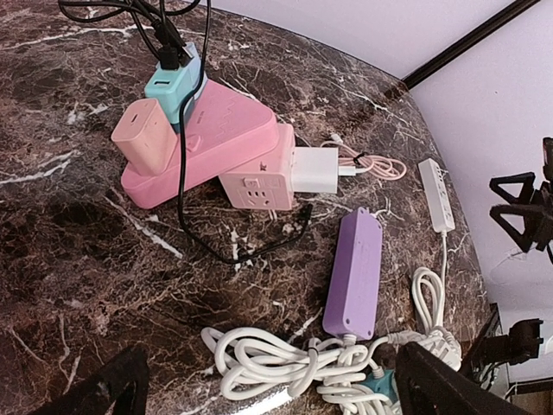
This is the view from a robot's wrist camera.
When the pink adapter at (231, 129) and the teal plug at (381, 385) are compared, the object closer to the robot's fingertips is the pink adapter.
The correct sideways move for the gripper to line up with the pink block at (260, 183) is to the left.
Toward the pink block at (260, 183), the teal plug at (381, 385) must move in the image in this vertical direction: up.
